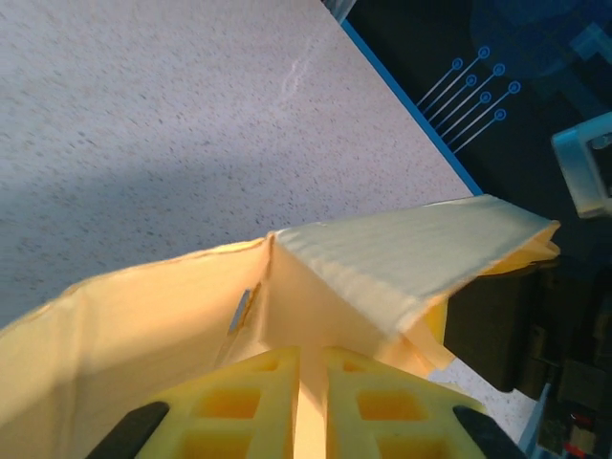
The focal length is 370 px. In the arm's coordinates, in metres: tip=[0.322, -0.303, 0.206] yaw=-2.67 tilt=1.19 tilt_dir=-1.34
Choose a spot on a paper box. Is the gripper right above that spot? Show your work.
Paper box: at (364, 284)
Where the gripper would land: (311, 365)
Gap right in the image: about 0.000 m
Gap up in the image: about 0.010 m
Image right, in the arm's axes = (cos(yaw), sin(yaw)) = (cos(-2.67), sin(-2.67)) = (-0.891, -0.454)
Image up, in the arm's axes = (-sin(yaw), cos(yaw)) = (0.454, -0.891)
Move = gap right * image right + gap up * image up = 0.000 * (-0.891, -0.454) + 0.010 * (0.454, -0.891) = (0.005, -0.009) m
Goal = tip + move = (0.322, -0.303) + (0.005, -0.009) = (0.327, -0.312) m
Distance to move = sqrt(0.005^2 + (-0.009)^2) = 0.010 m
Lined up (within 0.02 m)? 0.010 < 0.02, so yes
